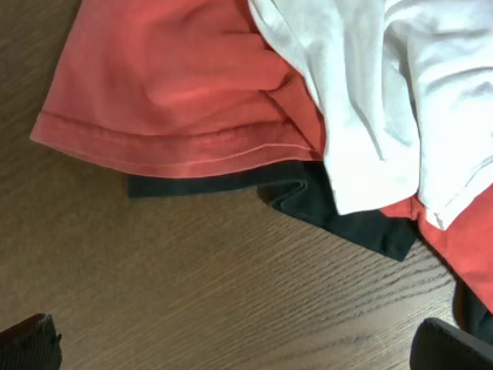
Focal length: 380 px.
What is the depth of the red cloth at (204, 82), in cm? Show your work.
Actual size ≈ 13.0 cm
Opposite edges: (53, 82), (303, 82)
Apparent size = 303 − 53 = 250 px
Depth = focal length × actual size / apparent size = 380 × 13.0 / 250 = 19.8 cm
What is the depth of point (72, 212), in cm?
20.7
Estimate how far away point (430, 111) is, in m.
0.173
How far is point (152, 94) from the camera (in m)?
0.193
